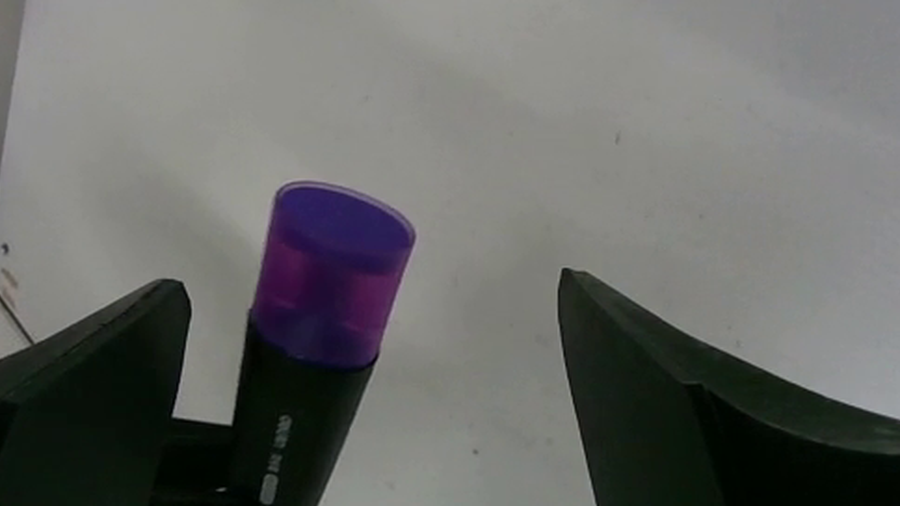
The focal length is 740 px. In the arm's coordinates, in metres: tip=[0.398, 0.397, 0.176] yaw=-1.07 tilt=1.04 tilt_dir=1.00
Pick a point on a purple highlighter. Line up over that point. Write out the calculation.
Purple highlighter: pixel (339, 244)
Spot straight below the gripper: (371, 290)
Gap right in the image ≈ 0.009 m, after correcting for the viewing angle (in raw pixels, the point is left of the landing spot)
Gap up in the image ≈ 0.011 m
Image right, in the arm's axes = (cos(yaw), sin(yaw)) = (cos(-1.07), sin(-1.07)) = (0.480, -0.877)
Image up, in the arm's axes = (-sin(yaw), cos(yaw)) = (0.877, 0.480)
Move = gap right · image right + gap up · image up = 0.009 · (0.480, -0.877) + 0.011 · (0.877, 0.480) = (0.014, -0.003) m
New position = tip + move = (0.398, 0.397) + (0.014, -0.003) = (0.412, 0.394) m
Distance to move = √(0.014² + (-0.003)²) = 0.014 m
Lined up before the move (within 0.02 m)? 0.014 < 0.02, so yes
